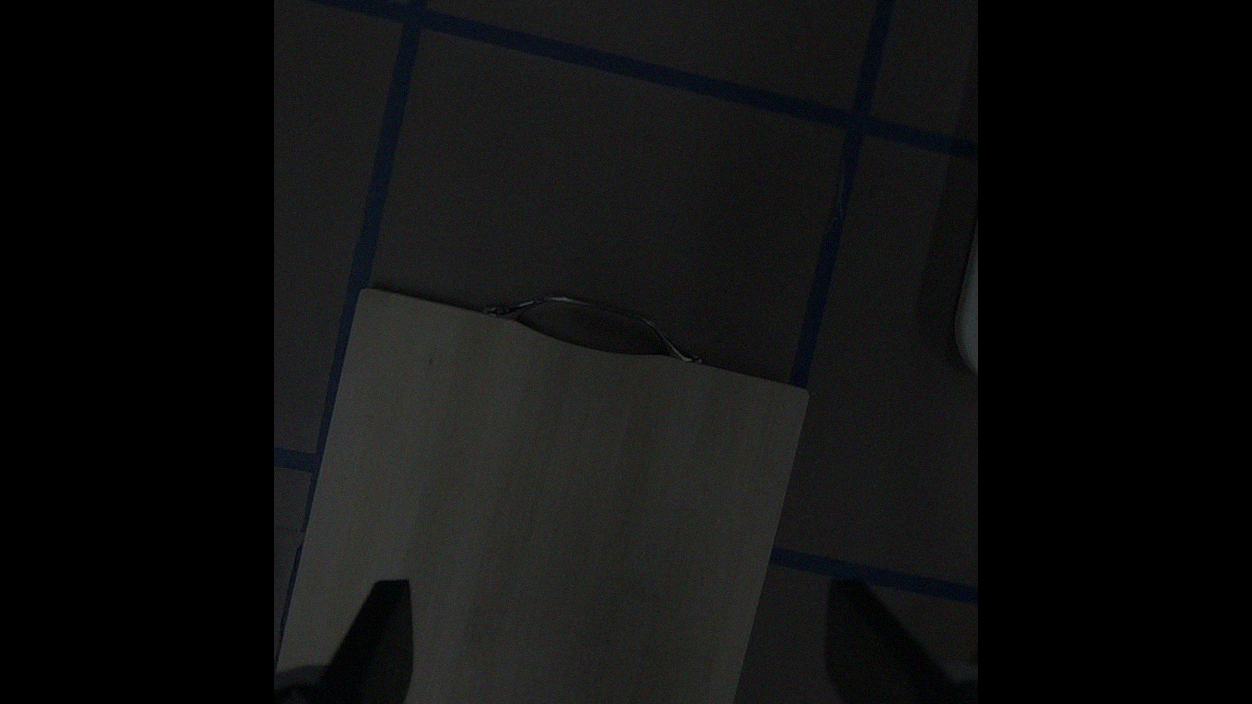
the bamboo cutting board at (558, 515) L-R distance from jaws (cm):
left by 1.6
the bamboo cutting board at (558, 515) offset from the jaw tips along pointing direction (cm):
19.4
